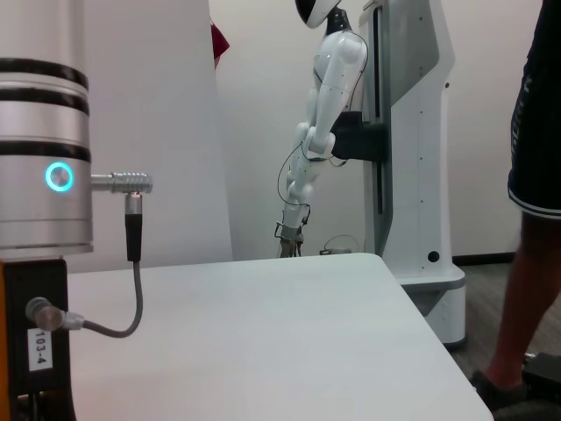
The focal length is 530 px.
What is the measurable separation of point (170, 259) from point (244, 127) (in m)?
1.88

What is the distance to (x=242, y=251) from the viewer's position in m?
2.74

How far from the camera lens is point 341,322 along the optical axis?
0.52 m

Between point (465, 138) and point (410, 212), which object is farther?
point (465, 138)

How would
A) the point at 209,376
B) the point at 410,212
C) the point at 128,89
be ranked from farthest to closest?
the point at 410,212, the point at 128,89, the point at 209,376

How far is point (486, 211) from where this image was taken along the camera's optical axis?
9.589 feet

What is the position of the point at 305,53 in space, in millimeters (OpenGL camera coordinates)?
(147, 754, -2527)

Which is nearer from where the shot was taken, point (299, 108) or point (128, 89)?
point (128, 89)

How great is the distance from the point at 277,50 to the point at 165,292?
207.6 centimetres

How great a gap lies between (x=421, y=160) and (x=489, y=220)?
1.21 meters

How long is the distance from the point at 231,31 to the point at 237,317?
218.0cm

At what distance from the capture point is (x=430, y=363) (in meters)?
0.43

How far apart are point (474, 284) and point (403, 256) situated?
914 mm

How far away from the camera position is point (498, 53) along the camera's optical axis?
2.73 metres

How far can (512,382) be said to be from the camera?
148.4cm

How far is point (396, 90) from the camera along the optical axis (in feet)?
6.25

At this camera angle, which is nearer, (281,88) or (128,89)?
(128,89)

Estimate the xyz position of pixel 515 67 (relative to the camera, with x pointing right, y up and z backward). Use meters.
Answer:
(1.229, 0.743, -2.746)

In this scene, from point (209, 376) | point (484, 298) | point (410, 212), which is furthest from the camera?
point (484, 298)

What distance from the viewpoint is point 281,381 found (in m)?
0.42

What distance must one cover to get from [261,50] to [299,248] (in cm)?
98.3

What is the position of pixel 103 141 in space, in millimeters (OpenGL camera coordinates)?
(-235, 99, -742)

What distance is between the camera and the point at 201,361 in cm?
46.2
